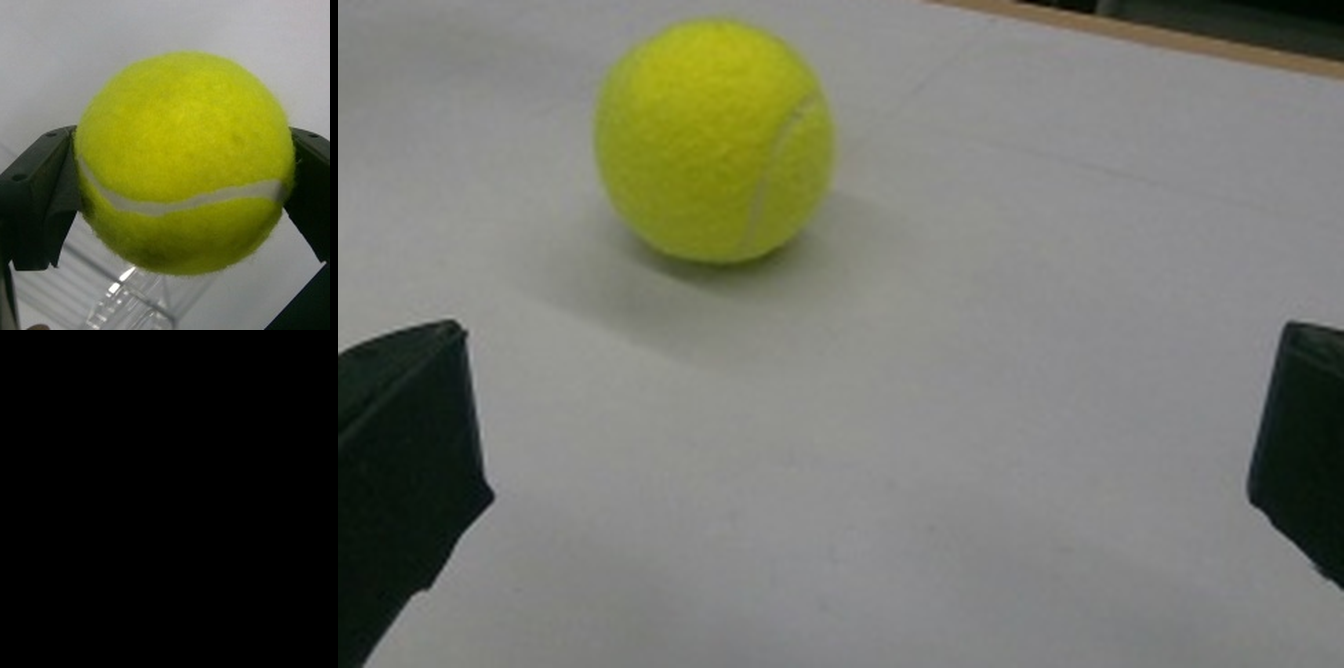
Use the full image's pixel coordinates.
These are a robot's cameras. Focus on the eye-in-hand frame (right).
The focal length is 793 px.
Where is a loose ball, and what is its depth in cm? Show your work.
Position in the image: (713, 139)
Opposite edges: (713, 20), (713, 262)
Size in pixels = 262 - 20 = 242 px
Actual size ≈ 6.3 cm
Distance from the camera = focal length * actual size / size in pixels = 793 * 6.3 / 242 = 20.6 cm
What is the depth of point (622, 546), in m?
0.159
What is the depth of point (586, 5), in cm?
41.0
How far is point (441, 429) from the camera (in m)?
0.079
